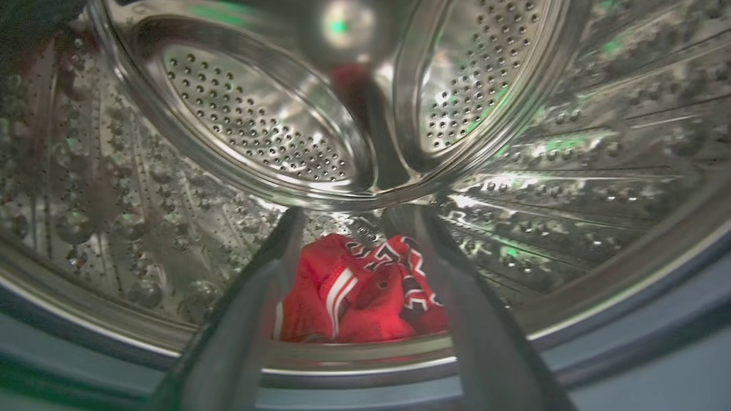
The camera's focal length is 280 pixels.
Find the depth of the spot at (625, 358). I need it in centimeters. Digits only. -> 13.7
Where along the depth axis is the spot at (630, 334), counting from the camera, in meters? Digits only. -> 0.138
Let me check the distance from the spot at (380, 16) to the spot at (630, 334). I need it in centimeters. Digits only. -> 33.6
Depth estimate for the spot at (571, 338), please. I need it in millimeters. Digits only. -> 153
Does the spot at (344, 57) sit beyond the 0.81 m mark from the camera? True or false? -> False.
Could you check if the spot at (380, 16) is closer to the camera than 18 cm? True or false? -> False.
